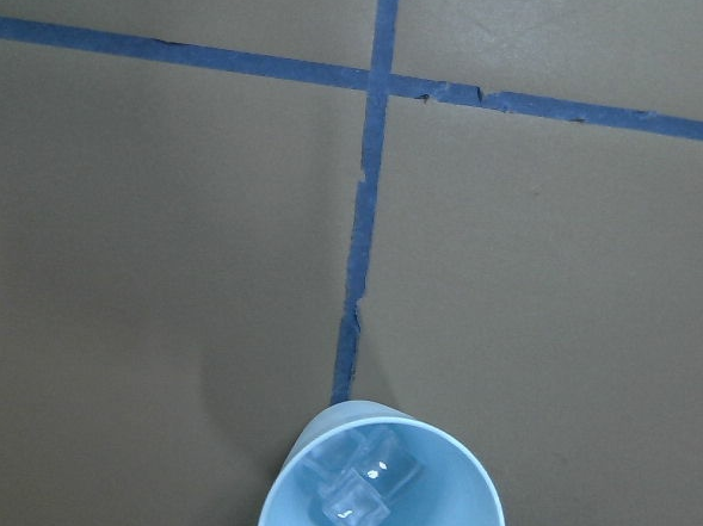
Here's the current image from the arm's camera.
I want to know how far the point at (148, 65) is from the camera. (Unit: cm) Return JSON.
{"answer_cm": 25.0}

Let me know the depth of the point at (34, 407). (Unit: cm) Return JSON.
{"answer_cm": 23.8}

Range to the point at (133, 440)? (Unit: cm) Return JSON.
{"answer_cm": 24.1}

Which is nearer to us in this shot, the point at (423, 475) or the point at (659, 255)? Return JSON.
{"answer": "point at (423, 475)"}

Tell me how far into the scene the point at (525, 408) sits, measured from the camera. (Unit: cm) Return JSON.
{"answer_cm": 25.7}

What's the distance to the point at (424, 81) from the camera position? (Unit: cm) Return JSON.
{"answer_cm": 26.0}

